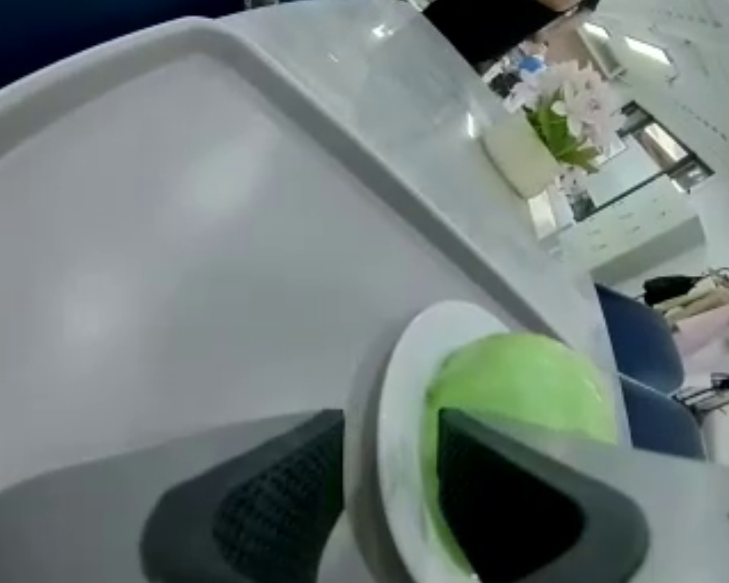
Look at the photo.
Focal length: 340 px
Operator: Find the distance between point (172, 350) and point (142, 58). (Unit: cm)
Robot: 12.8 cm
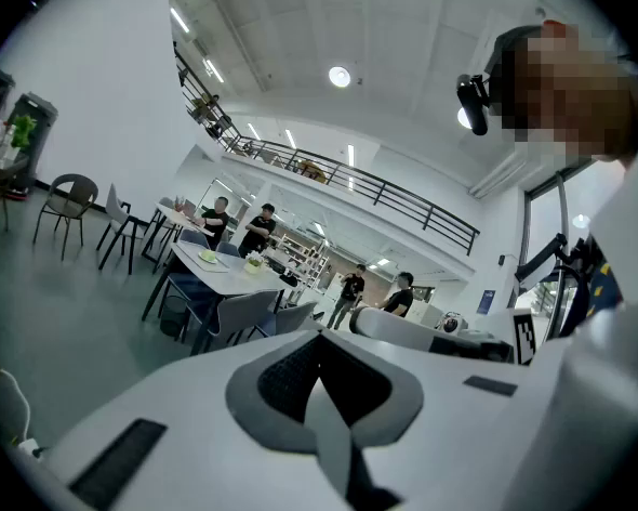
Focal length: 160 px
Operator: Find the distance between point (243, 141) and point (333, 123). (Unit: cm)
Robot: 309.9 cm
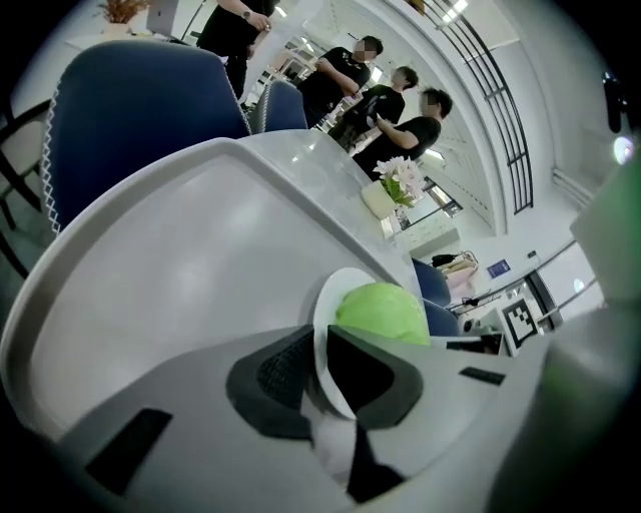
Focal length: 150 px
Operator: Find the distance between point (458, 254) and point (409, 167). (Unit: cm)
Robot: 334.8 cm
